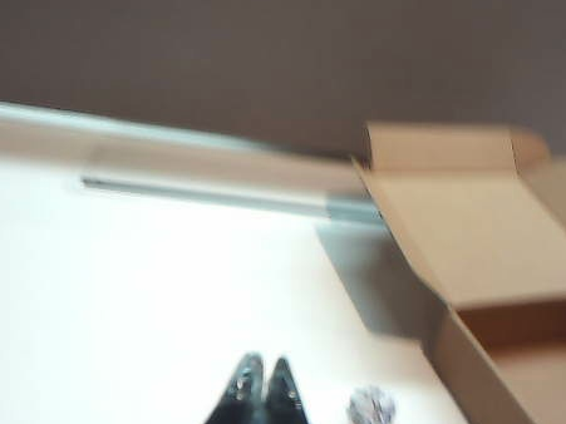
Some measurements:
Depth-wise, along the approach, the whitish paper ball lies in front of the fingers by 21cm.
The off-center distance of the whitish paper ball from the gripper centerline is 4cm to the right.
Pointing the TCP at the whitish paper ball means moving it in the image down.
